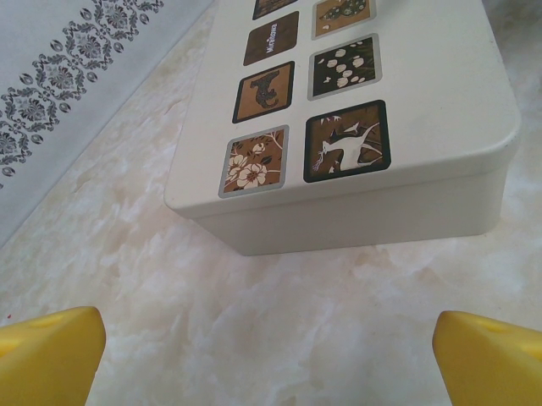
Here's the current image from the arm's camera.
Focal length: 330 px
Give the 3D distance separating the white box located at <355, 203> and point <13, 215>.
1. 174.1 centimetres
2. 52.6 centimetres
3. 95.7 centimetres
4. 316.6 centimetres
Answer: 2. 52.6 centimetres
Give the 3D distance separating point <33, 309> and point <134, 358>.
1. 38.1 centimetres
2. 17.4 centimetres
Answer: 2. 17.4 centimetres
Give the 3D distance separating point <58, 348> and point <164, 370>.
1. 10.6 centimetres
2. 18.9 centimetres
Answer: 2. 18.9 centimetres
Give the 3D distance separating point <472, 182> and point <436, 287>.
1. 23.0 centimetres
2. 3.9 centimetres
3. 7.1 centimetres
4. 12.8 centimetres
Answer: 3. 7.1 centimetres
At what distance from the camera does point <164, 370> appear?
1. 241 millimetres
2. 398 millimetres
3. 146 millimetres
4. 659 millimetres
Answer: 1. 241 millimetres
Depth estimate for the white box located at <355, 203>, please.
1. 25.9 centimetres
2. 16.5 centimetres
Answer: 2. 16.5 centimetres
